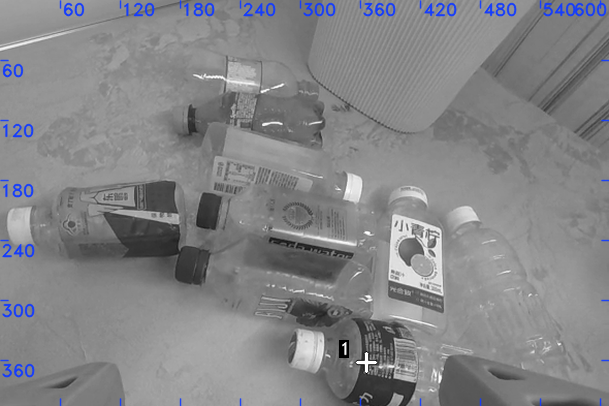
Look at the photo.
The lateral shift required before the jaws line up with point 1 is 64mm to the right.
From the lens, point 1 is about 286mm away.
